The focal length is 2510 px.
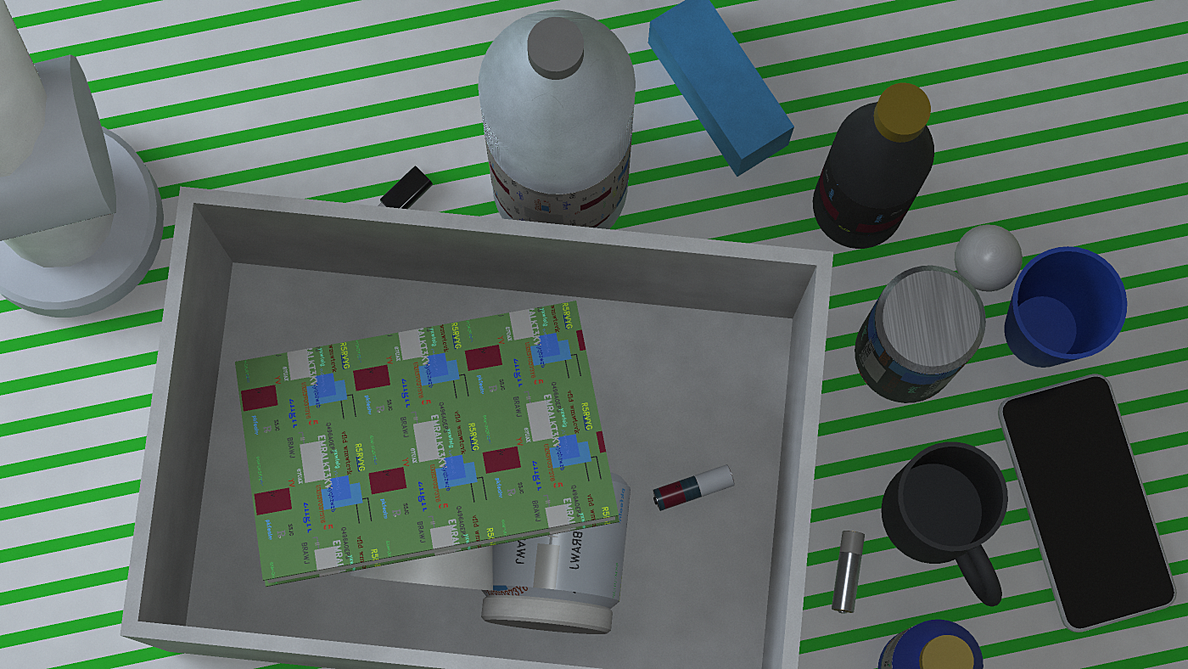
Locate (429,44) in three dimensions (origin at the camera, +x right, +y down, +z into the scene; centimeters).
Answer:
(-10.8, -19.0, 164.5)

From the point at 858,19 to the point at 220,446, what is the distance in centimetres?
50.0

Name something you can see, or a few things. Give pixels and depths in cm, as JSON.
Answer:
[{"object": "block", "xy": [720, 84], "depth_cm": 159.3}, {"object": "can", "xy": [920, 334], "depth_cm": 148.8}]

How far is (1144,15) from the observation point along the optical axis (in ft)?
5.418

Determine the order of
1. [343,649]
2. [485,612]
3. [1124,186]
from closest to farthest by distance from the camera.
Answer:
1. [343,649]
2. [485,612]
3. [1124,186]

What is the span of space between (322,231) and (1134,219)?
20.88 inches

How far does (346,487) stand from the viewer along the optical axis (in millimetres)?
1440

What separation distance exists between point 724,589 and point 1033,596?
0.642ft

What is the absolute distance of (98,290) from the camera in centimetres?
157.9

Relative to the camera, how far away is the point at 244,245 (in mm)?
1558

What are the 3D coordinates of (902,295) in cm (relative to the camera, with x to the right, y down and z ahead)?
(18.4, -2.3, 149.3)

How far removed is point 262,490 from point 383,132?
0.298 m

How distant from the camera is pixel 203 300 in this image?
1.518 metres

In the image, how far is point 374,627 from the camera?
157.4cm

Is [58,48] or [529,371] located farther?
[58,48]

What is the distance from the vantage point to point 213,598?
5.174 ft

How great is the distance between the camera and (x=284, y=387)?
147.0cm

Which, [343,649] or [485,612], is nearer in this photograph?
[343,649]
